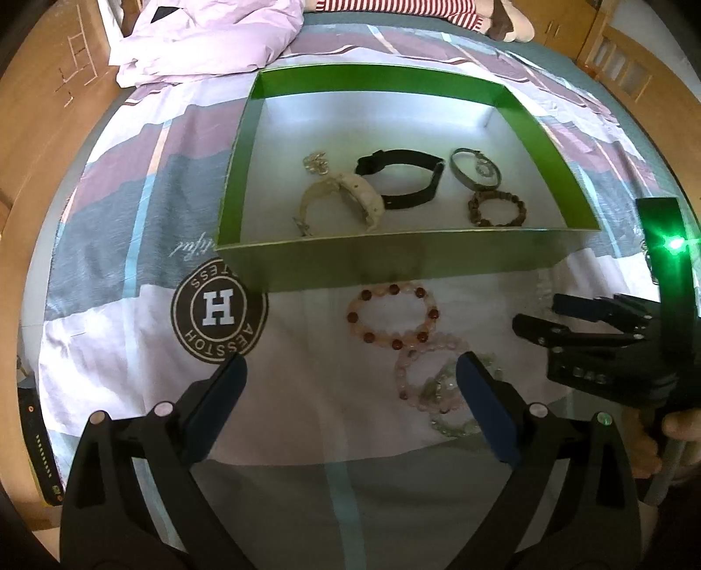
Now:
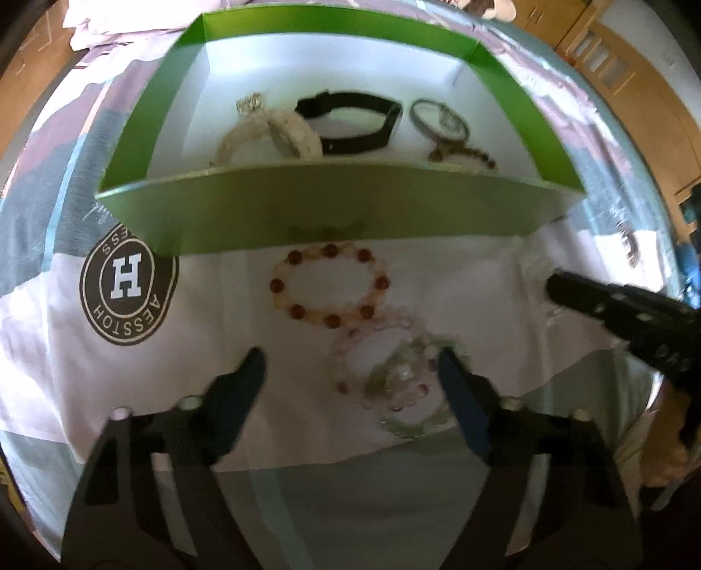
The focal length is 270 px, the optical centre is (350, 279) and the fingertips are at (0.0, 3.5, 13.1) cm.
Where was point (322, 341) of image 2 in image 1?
[388, 359]
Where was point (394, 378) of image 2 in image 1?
[443, 388]
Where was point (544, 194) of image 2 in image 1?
[565, 234]
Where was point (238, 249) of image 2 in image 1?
[319, 288]
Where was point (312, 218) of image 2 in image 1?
[383, 267]
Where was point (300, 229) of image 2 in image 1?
[370, 274]
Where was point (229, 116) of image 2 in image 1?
[295, 170]
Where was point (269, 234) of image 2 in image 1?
[345, 278]
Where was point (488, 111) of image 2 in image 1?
[516, 152]
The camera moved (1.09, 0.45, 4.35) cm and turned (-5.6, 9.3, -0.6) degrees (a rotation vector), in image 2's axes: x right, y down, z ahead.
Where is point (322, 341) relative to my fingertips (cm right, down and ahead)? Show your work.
Match in image 1: (388, 359)
Lens distortion: too large to triangulate
Estimated depth: about 14.0 cm
Right of the camera = (x - centre x) * depth / focal length = (322 - 350) * 14.0 / 270 = -1.5 cm
Down from the camera = (y - centre y) * depth / focal length = (341 - 279) * 14.0 / 270 = 3.2 cm
Offset = (right, down, depth) - fingertips = (-1.5, 3.2, 14.0) - (0.0, 3.5, 13.1) = (-1.5, -0.3, 0.9) cm
Between the fingers? maybe
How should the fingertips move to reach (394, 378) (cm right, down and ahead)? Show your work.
Match in image 1: (443, 388)
Lens distortion: too large to triangulate
Estimated depth: about 14.1 cm
Right of the camera: about 2.5 cm
Down from the camera: about 5.5 cm
Offset = (right, down, depth) - fingertips = (2.5, 5.5, 14.1) - (0.0, 3.5, 13.1) = (2.5, 2.0, 1.0) cm
Between the fingers? no
